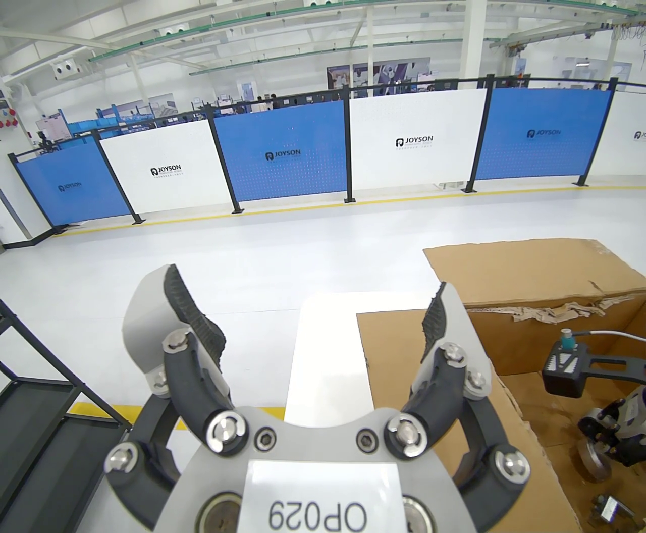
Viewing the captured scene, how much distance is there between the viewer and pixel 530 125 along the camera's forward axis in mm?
2391

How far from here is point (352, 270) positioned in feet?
6.015

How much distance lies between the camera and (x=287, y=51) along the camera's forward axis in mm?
7298

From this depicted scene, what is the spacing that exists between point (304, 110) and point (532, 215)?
8.316 feet

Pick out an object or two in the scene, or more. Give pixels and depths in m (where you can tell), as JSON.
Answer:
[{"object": "box", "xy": [530, 268], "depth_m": 0.335}, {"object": "metal ring", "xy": [594, 460]}, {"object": "counter", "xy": [328, 353], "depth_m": 0.456}]

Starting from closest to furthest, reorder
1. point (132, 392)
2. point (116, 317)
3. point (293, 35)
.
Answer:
point (132, 392) < point (116, 317) < point (293, 35)

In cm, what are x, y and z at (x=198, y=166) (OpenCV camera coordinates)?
(-136.9, -125.4, 278.3)

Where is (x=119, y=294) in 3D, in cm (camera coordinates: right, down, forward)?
(-155.7, 16.7, 186.1)

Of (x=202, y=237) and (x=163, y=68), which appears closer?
(x=202, y=237)

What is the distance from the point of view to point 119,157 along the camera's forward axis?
2733 millimetres

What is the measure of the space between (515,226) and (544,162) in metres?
1.259

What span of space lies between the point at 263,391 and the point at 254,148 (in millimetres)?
2513

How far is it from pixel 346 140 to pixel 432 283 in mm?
1840

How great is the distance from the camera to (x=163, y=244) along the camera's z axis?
2525 millimetres

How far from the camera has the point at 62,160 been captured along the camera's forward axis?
8.970 ft

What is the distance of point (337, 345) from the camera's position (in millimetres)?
469

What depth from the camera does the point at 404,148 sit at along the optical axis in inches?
102.31

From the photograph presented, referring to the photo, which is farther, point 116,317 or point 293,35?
point 293,35
